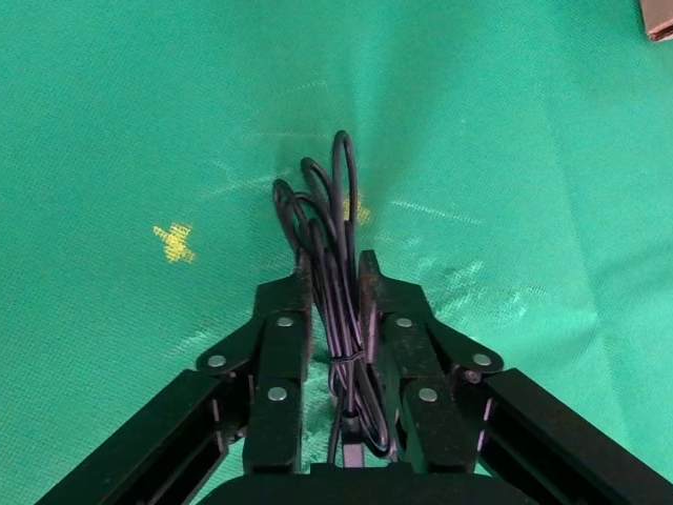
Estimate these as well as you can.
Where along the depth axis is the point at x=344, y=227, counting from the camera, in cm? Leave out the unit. 16.0
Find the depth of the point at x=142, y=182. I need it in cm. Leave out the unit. 15.3
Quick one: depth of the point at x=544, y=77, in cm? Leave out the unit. 20.2
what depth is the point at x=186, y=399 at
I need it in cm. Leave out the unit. 8.7
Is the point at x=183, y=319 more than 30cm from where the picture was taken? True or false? false
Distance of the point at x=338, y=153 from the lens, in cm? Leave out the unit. 16.9
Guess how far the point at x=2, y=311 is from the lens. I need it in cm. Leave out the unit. 13.9
